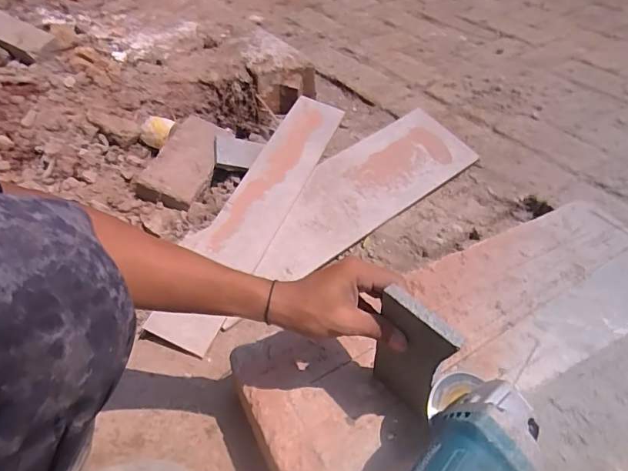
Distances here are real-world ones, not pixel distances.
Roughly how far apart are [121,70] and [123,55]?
11.9cm

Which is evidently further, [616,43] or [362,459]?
[616,43]

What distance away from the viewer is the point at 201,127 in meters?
0.908

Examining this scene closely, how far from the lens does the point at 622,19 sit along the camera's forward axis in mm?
1378

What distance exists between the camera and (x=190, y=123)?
905mm

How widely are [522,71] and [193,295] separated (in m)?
1.180

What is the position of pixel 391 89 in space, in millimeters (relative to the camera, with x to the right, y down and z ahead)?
(196, -372, 1143)

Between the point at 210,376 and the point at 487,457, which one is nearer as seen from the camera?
the point at 487,457

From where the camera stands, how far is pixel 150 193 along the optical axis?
31.10 inches

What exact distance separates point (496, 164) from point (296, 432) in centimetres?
68.5

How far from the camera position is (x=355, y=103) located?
1.137m

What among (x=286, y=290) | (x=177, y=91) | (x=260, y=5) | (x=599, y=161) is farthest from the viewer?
(x=260, y=5)

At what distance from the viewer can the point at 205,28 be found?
1.167 metres

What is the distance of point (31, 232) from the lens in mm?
181

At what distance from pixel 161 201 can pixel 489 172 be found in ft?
2.071

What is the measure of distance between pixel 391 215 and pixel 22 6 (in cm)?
123.4

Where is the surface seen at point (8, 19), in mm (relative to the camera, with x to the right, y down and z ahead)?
(-718, -506, 1009)

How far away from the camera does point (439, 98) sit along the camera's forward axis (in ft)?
3.673

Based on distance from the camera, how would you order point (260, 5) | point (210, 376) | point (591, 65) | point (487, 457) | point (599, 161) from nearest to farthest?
1. point (487, 457)
2. point (210, 376)
3. point (599, 161)
4. point (591, 65)
5. point (260, 5)

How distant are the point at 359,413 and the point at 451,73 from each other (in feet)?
3.377

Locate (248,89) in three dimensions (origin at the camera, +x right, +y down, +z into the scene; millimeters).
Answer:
(-148, -330, 998)

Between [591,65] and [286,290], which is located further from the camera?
[591,65]

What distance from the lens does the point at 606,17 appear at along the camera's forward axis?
4.511 feet
